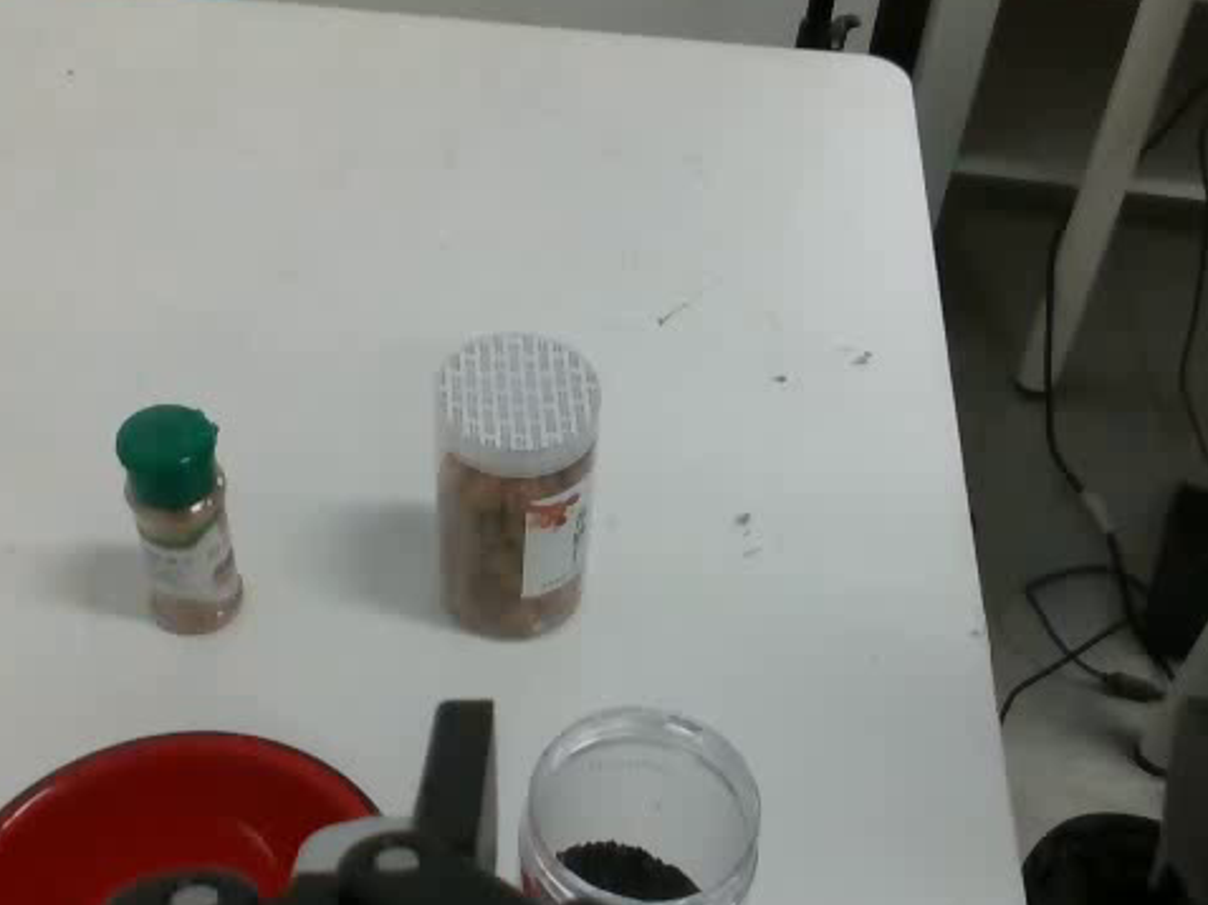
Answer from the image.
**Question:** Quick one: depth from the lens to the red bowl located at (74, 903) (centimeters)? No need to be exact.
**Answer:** 53 centimeters

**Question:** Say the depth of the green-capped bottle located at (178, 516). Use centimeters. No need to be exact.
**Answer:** 59 centimeters

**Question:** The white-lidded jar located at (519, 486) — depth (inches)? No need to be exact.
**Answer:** 23 inches

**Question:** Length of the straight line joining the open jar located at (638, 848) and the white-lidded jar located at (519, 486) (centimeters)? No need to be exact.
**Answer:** 21 centimeters

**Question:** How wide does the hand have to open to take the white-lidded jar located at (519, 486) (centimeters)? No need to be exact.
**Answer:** 6 centimeters

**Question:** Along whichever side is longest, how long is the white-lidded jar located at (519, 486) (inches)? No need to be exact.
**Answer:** 5 inches

